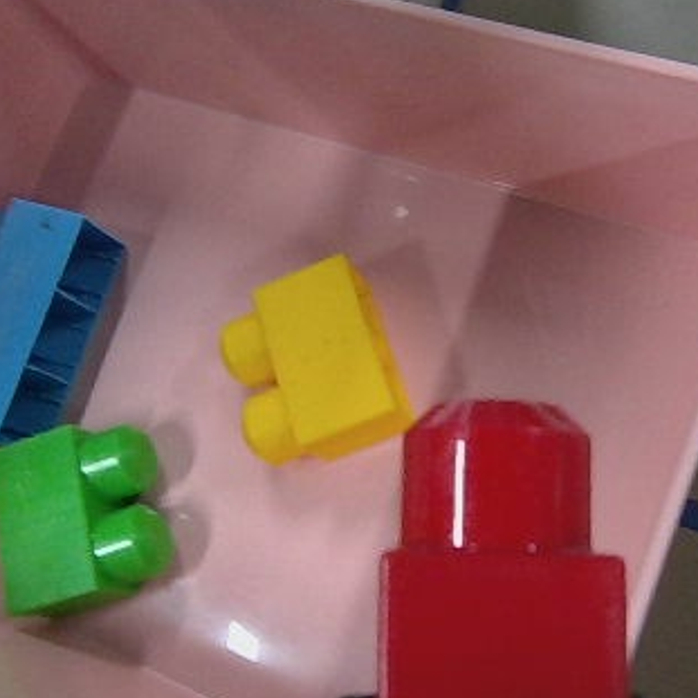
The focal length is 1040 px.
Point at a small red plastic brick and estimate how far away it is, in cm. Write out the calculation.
Position in the image: (501, 602)
Edge pixels: (380, 635), (625, 635)
Size in the image = 625 − 380 = 245 px
Real size ≈ 3.1 cm
Distance = focal length × real size ÷ size in the image = 1040 × 3.1 ÷ 245 = 13.2 cm
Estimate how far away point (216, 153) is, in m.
0.44
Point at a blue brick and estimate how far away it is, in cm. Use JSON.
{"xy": [21, 326], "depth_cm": 40.6}
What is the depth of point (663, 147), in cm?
32.8
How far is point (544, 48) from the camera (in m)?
0.30
